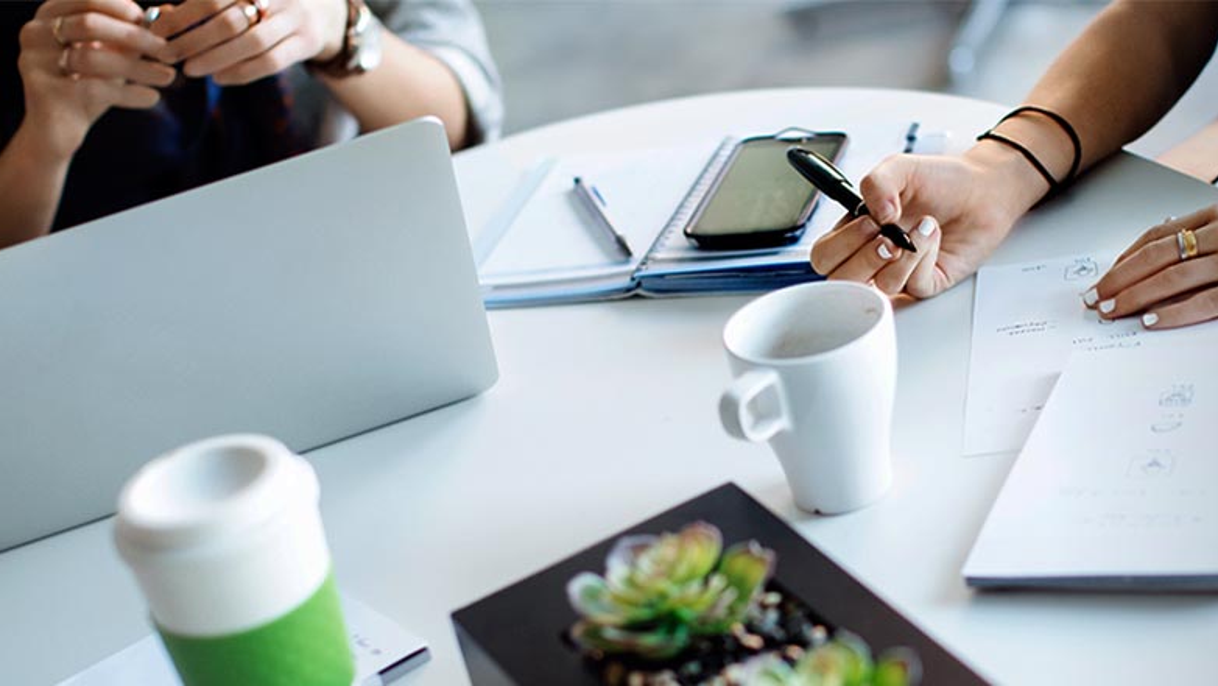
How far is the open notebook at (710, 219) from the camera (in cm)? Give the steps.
Edges: (500, 236), (843, 210)
Real size parallel to the image plane ≈ 28.5 cm
Size in pixels = √((843 − 500)² + (236 − 210)²) = 344 px
Focal length ≈ 1400 px
Depth = focal length × real size ÷ size in pixels = 1400 × 28.5 ÷ 344 = 116.0 cm
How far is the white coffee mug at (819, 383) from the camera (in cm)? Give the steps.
Edges: (811, 281), (810, 514)
Real size parallel to the image plane ≈ 12.6 cm
Size in pixels = √((811 − 810)² + (514 − 281)²) = 233 px
Depth = focal length × real size ÷ size in pixels = 1400 × 12.6 ÷ 233 = 75.7 cm
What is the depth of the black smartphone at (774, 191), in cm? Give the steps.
Edges: (685, 237), (847, 135)
Real size parallel to the image plane ≈ 15.3 cm
Size in pixels = √((847 − 685)² + (237 − 135)²) = 191 px
Depth = focal length × real size ÷ size in pixels = 1400 × 15.3 ÷ 191 = 112.1 cm
